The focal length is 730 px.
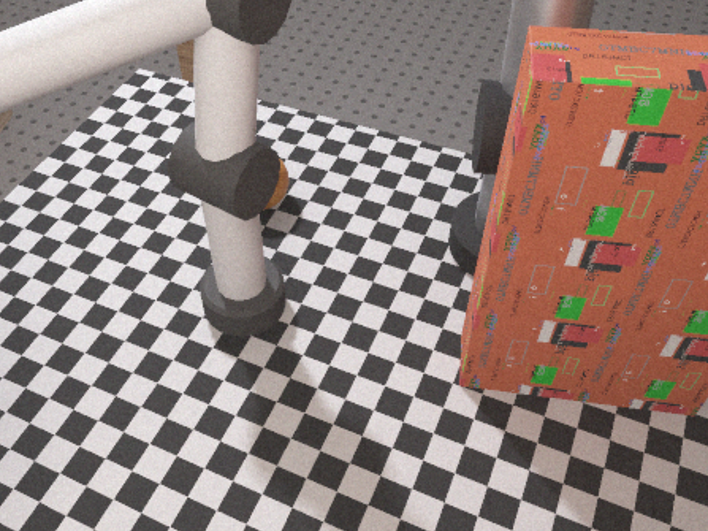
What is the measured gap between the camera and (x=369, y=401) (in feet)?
1.969

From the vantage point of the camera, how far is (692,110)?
391 mm

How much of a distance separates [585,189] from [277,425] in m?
0.298

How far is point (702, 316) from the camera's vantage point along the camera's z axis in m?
0.510

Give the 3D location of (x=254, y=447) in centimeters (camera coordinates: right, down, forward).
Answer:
(-7.9, 14.3, 57.0)

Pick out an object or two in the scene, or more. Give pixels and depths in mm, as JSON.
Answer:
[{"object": "box", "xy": [637, 216], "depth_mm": 450}]

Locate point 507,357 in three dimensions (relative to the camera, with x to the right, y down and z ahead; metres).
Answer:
(0.117, 0.070, 0.573)

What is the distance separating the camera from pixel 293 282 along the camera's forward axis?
0.681 meters

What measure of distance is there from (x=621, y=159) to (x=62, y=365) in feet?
1.536

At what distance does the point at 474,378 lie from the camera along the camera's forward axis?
600 mm

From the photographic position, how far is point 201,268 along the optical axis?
0.690 m

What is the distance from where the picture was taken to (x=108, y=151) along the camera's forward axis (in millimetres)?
801

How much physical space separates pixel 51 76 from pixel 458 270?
0.406 m

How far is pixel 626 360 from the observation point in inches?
21.92

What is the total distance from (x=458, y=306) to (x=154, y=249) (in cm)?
29.6
